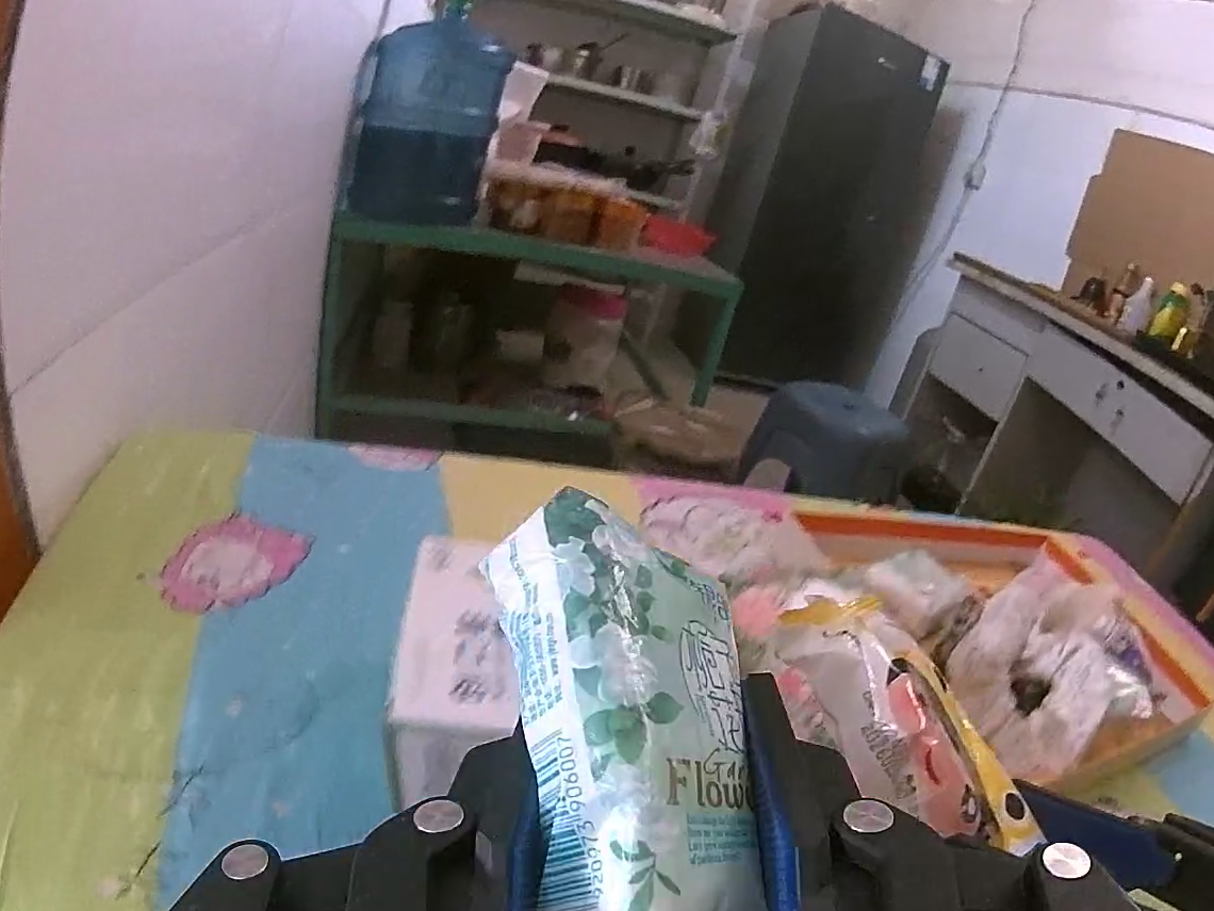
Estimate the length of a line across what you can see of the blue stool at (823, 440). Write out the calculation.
Real span ≈ 32.9 cm
Opposite edges: (757, 424), (909, 462)
Apparent span = √((909 − 757)² + (462 − 424)²) = 157 px
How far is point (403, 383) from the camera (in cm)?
160.3
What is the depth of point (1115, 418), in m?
1.05
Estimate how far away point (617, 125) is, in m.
2.15
